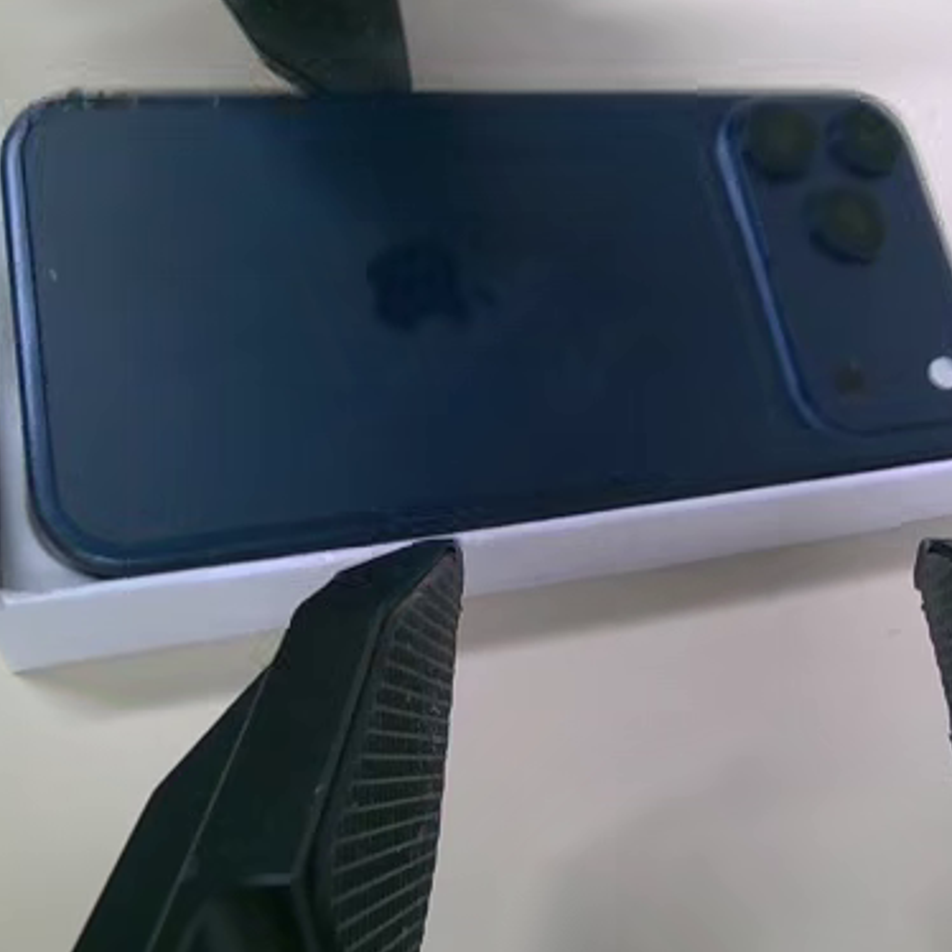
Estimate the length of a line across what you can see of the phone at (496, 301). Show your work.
True span ≈ 16.2 cm
Edge pixels: (16, 342), (949, 263)
Span in the image = √((949 - 16)² + (342 - 263)²) = 936 px
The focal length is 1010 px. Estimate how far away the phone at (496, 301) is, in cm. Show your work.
Depth = focal length × true span / span in the image = 1010 × 16.2 / 936 = 17.5 cm
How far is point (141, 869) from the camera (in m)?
0.059
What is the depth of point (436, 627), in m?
0.089
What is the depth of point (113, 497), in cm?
13.5
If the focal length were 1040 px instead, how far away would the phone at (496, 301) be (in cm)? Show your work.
Depth = focal length × true span / span in the image = 1040 × 16.2 / 936 = 18.0 cm
